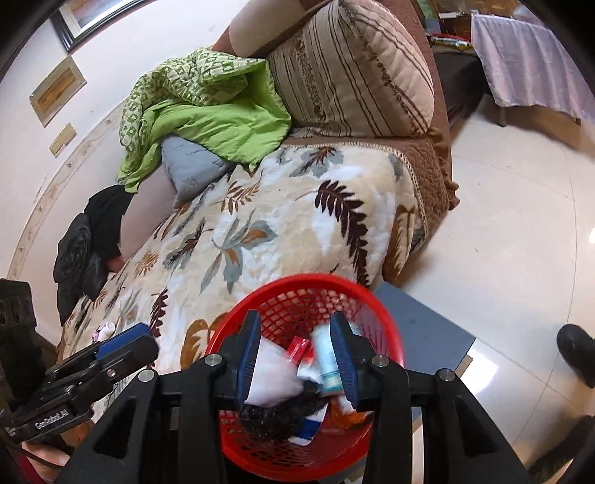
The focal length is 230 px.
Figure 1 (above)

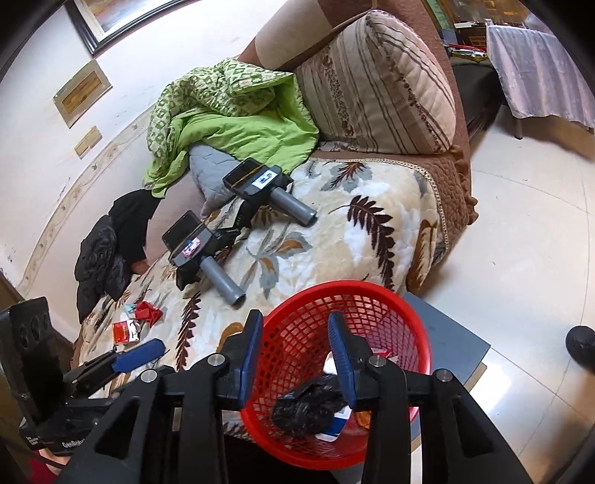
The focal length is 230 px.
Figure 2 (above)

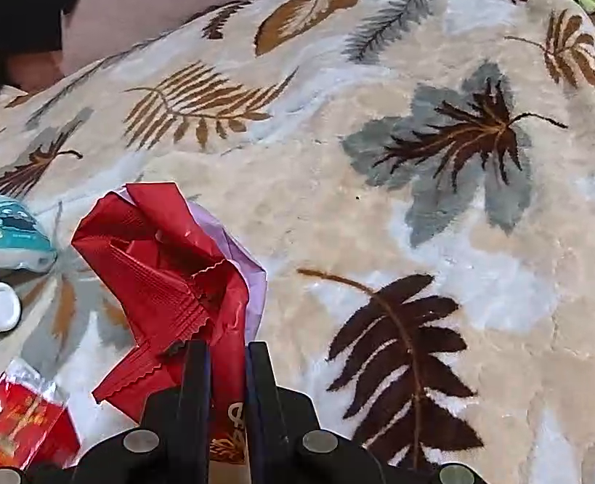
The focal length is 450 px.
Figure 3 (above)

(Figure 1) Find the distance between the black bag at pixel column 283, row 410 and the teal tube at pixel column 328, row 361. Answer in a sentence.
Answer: The teal tube at pixel column 328, row 361 lies at a distance from the black bag at pixel column 283, row 410 of about 7.3 centimeters.
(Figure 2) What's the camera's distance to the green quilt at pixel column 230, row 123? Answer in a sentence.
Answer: The z-distance from the camera to the green quilt at pixel column 230, row 123 is 67.9 centimeters.
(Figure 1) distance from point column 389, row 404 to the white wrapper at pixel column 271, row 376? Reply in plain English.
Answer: Straight-line distance, point column 389, row 404 to the white wrapper at pixel column 271, row 376: 15.9 centimeters.
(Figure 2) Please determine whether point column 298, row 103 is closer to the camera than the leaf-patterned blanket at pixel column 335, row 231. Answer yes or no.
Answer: no
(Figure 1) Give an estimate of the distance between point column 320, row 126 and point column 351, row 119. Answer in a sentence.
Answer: Taking depth into account, point column 320, row 126 and point column 351, row 119 are 14.7 centimeters apart.
